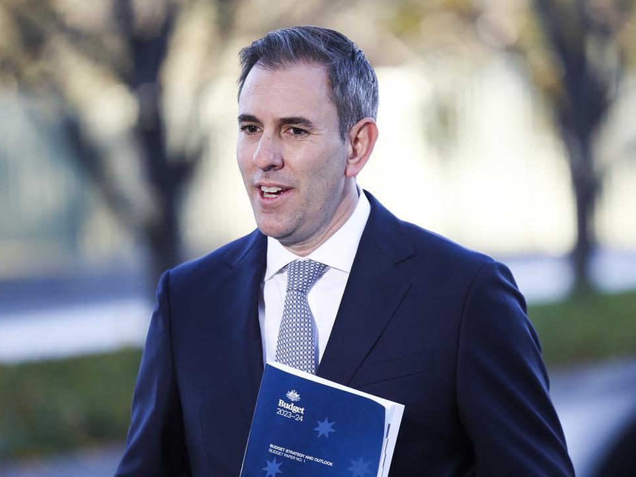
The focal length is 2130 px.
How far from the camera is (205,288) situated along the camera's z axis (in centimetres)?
551

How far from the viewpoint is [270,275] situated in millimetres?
5425

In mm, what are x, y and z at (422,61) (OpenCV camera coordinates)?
(1413, -2401, 28902)

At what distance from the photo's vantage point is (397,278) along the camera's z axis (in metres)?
5.11

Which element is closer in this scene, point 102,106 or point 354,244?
point 354,244

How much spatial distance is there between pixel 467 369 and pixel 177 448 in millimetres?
934

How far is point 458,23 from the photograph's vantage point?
24663 mm

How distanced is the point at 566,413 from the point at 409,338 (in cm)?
1174

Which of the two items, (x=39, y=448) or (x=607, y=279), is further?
(x=607, y=279)

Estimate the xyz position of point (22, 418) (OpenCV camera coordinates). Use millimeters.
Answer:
(-2010, 1222, 14544)

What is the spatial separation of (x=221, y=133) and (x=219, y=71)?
554 inches

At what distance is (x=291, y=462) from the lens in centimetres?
464

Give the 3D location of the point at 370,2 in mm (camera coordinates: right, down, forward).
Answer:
(495, -2241, 20307)

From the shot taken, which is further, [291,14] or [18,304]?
[18,304]

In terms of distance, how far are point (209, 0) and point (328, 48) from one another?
10.6 metres

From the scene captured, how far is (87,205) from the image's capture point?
32690mm

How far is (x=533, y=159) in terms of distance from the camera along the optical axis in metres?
35.8

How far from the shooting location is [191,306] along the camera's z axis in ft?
17.9

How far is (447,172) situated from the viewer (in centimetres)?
3300

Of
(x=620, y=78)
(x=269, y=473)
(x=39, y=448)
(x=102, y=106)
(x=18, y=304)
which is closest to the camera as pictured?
(x=269, y=473)

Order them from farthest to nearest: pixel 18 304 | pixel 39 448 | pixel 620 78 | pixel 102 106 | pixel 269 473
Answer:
pixel 18 304 > pixel 620 78 > pixel 102 106 > pixel 39 448 > pixel 269 473

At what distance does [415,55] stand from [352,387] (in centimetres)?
2470

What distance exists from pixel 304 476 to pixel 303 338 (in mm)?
526
